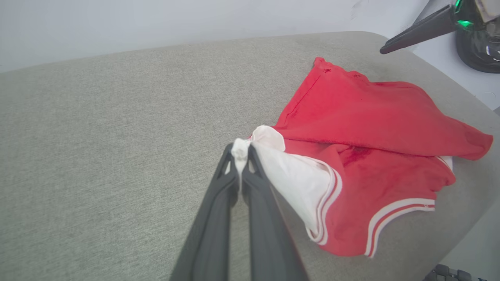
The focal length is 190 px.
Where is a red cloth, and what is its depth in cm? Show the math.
Location: (368, 126)
Opposite edges: (284, 110), (433, 209)
Size in the image = √((433 − 284)² + (209 − 110)²) = 179 px
True size ≈ 23.4 cm
Depth = focal length × true size / size in the image = 190 × 23.4 / 179 = 24.8 cm
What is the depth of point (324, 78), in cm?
33.9
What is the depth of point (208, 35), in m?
0.578
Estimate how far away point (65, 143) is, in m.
0.219
